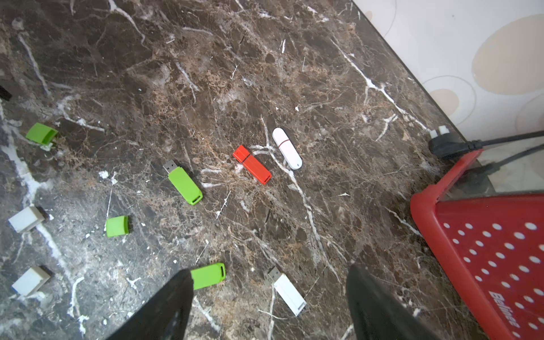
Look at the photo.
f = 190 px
If this photo is mirrored horizontally, which side of the uncapped white drive @ (287, 291) will the uncapped green USB drive @ (186, 183) be on, right or left?
Answer: right
If this photo were rotated 90 degrees counterclockwise, would the uncapped white drive @ (287, 291) end up below or above the uncapped green USB drive @ (186, 183)?
Answer: above
